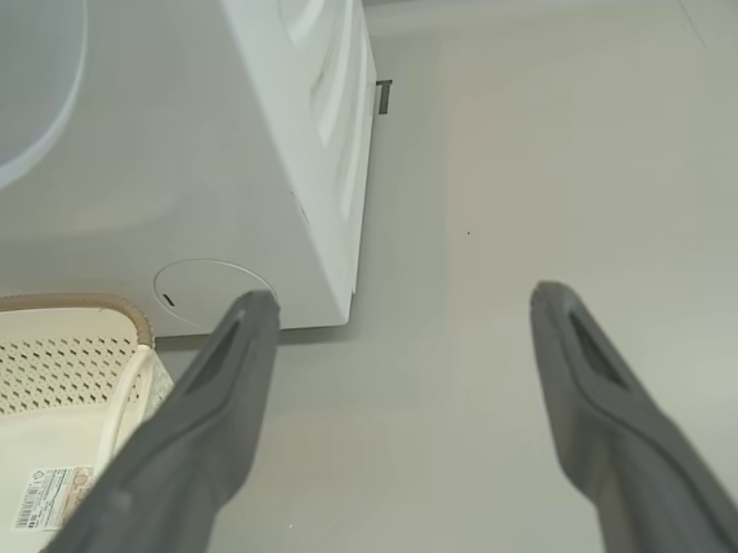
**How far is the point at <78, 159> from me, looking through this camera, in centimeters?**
~45.9cm.

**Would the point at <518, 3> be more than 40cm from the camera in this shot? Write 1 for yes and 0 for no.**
1

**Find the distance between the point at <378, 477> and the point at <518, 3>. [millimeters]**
~766mm.

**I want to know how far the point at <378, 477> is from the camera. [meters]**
~0.534m.

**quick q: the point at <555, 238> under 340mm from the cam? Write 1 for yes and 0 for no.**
0

